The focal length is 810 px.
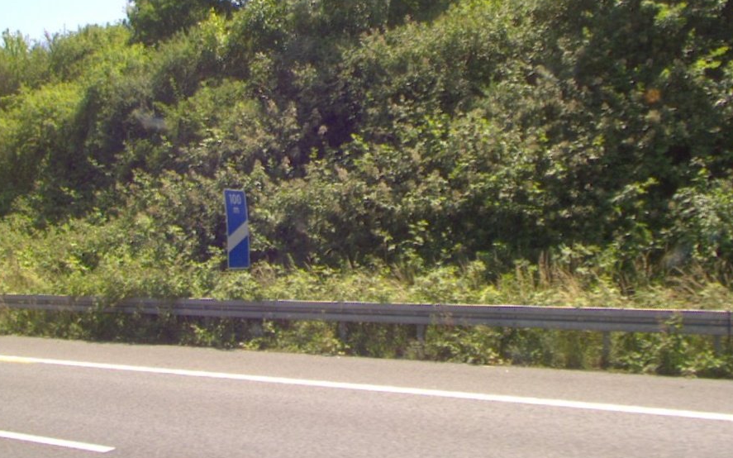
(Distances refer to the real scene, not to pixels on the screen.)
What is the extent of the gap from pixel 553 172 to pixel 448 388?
668cm

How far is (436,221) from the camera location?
629 inches

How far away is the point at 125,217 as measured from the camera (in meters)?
19.4

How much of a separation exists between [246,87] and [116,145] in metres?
4.20

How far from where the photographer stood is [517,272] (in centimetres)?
1469

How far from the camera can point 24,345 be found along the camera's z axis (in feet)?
44.2

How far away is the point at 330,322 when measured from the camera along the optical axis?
534 inches

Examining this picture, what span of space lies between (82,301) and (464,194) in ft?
25.4

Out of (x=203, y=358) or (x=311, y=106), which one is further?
(x=311, y=106)

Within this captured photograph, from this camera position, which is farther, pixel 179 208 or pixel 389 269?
pixel 179 208

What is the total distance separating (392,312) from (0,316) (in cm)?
857

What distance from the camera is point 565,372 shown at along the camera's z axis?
37.2ft

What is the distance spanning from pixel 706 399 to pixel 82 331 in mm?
10693

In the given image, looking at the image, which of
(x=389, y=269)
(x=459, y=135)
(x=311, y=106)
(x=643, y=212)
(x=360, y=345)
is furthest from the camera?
(x=311, y=106)

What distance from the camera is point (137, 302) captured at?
14933 mm

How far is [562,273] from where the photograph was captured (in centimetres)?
1300

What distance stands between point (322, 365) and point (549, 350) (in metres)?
3.21

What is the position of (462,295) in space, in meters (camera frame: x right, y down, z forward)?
(1.56, 1.07, 14.09)

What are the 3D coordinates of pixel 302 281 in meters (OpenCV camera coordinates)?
(-1.19, 0.91, 14.72)

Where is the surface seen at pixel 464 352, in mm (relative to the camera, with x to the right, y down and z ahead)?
(1416, 1769, 12406)

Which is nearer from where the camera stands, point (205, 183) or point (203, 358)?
point (203, 358)

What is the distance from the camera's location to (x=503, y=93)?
18018 mm

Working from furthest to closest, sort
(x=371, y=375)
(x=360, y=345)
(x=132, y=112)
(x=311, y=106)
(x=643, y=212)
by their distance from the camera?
(x=132, y=112)
(x=311, y=106)
(x=643, y=212)
(x=360, y=345)
(x=371, y=375)
